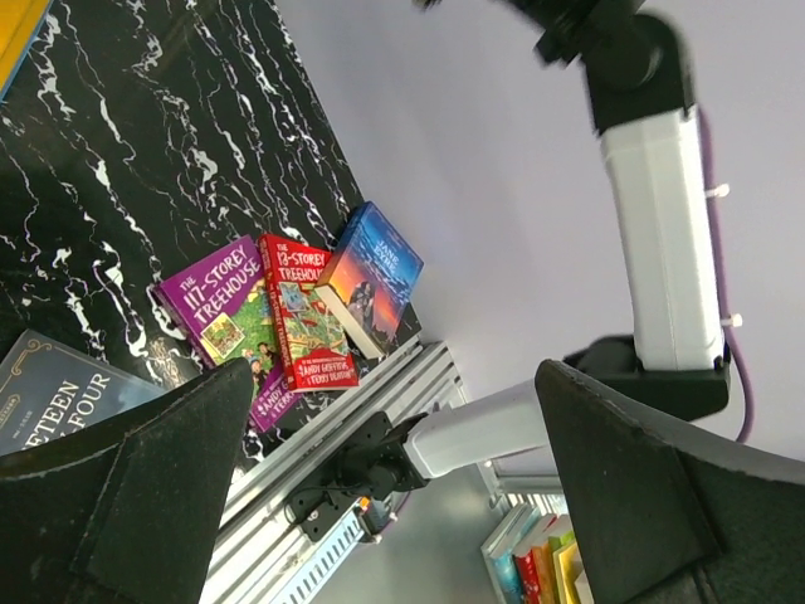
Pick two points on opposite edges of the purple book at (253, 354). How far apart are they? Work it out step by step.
Real span ≈ 19.6 cm
Endpoints: (201, 260), (285, 410)
Span in the image = √((285 - 201)² + (410 - 260)²) = 172 px
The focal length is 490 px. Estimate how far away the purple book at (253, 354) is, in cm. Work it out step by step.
Depth = focal length · real span / span in the image = 490 · 19.6 / 172 = 55.8 cm
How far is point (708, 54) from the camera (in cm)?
54.7
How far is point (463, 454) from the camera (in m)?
0.501
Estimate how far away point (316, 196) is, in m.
0.737
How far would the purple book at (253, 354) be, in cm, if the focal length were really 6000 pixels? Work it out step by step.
Depth = focal length · real span / span in the image = 6000 · 19.6 / 172 = 683.7 cm
